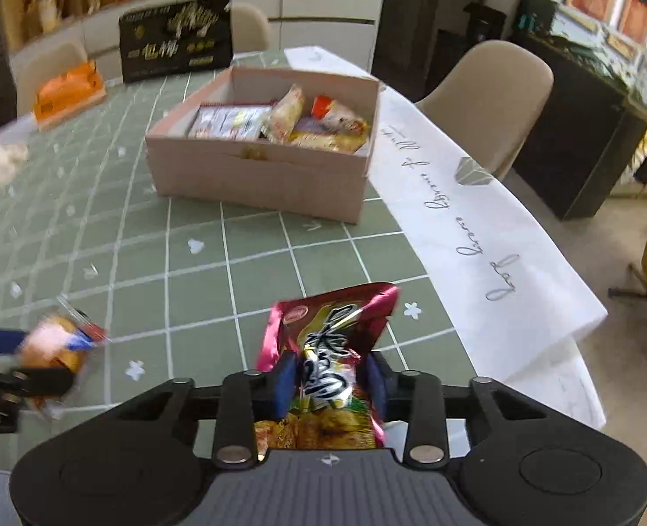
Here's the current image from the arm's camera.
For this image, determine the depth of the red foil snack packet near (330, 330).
Looks like 14.0 centimeters.
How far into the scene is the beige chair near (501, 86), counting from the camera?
Somewhere near 76.8 centimeters.
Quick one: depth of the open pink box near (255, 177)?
Close to 26.1 centimeters.
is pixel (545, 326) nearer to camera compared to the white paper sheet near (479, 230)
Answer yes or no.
Yes
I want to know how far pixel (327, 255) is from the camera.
The camera is 25.6 centimeters from pixel (327, 255).
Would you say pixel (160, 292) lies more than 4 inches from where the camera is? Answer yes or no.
Yes
